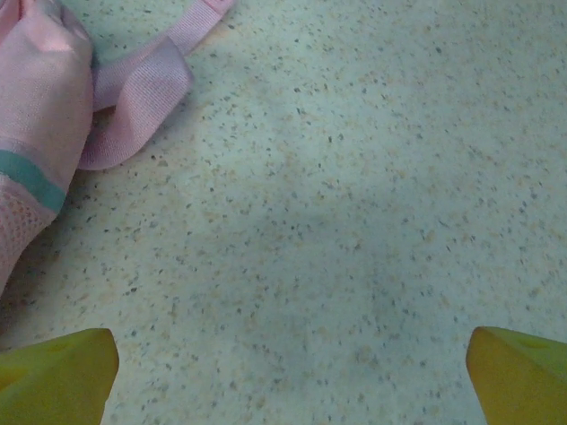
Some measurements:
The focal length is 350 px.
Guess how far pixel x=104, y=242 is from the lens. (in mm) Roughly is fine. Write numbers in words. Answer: one hundred seventy-seven millimetres
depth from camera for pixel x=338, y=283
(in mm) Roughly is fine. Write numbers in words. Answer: one hundred seventy-two millimetres
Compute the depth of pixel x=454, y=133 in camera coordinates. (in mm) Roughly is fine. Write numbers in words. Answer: two hundred seven millimetres
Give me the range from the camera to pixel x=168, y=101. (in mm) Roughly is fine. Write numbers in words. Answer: one hundred seventy-eight millimetres
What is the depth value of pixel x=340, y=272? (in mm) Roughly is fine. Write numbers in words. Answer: one hundred seventy-five millimetres
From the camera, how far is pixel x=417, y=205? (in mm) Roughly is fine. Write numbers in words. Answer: one hundred eighty-nine millimetres
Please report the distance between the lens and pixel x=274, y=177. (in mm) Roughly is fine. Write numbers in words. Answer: one hundred ninety-three millimetres
